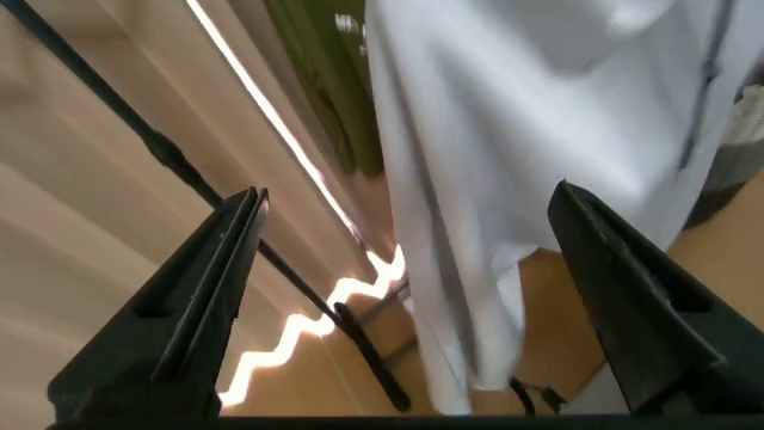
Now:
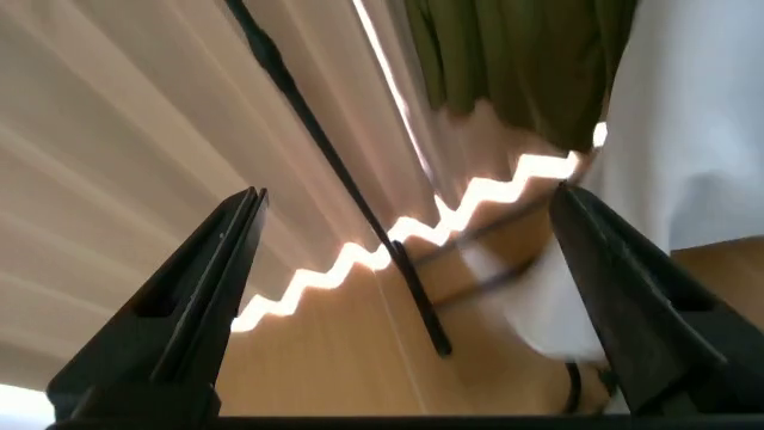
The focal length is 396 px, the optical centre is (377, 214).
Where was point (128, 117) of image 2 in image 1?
[30, 231]
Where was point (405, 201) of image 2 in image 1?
[340, 263]
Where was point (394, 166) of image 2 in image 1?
[321, 232]
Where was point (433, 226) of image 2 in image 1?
[372, 282]
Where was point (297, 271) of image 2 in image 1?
[244, 355]
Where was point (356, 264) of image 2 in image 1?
[302, 334]
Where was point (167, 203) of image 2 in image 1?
[86, 311]
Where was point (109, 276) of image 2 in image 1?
[20, 407]
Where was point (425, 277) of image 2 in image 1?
[372, 333]
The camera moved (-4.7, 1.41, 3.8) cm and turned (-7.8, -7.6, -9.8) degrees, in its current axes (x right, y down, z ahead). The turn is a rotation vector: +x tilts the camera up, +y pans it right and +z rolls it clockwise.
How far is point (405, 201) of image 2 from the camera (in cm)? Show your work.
Match in image 1: (340, 263)
Lens distortion: small
Without the rotation = (340, 263) rotated by (7.8, 7.6, 9.8) degrees = (389, 206)
Disparity in x = 389 - 405 = -16 px
Pixels from centre = 389 - 377 = 12 px
Depth = (focal length * move right - pixels from centre * move ahead) / disparity = (396 * (-4.7) - 12 * 3.8) / (-16) = (-1861.2 - 45.6) / (-16) = -1906.8 / (-16) = 119.2 cm
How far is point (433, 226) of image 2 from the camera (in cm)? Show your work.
Match in image 1: (372, 282)
Lens distortion: small
Without the rotation = (372, 282) rotated by (7.8, 7.6, 9.8) degrees = (417, 230)
Disparity in x = 417 - 433 = -16 px
Pixels from centre = 417 - 377 = 40 px
Depth = (focal length * move right - pixels from centre * move ahead) / disparity = (396 * (-4.7) - 40 * 3.8) / (-16) = (-1861.2 - 152) / (-16) = -2013.2 / (-16) = 125.8 cm
